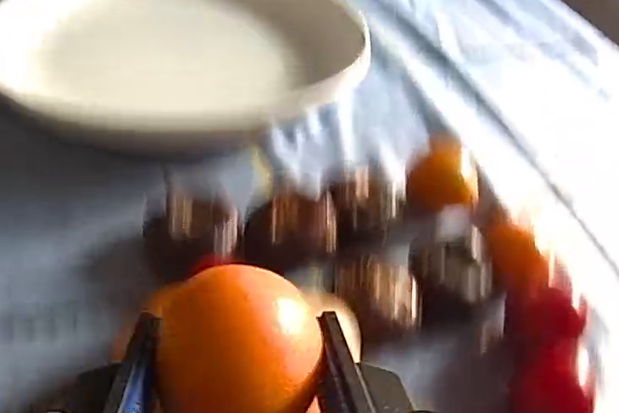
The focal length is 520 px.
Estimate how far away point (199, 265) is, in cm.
21.3
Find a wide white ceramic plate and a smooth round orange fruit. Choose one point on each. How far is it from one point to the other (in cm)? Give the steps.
Wide white ceramic plate: pixel (172, 48), depth ≈ 35.6 cm
Smooth round orange fruit: pixel (238, 354), depth ≈ 9.7 cm
Difference in the image plane ≈ 14.3 cm
Depth difference = 35.6 − 9.7 = 25.9 cm
Total distance = √(difference in the image plane² + depth difference²) = √(14.3² + 25.9²) = 29.6 cm
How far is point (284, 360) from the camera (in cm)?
9.9
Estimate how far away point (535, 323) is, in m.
0.185
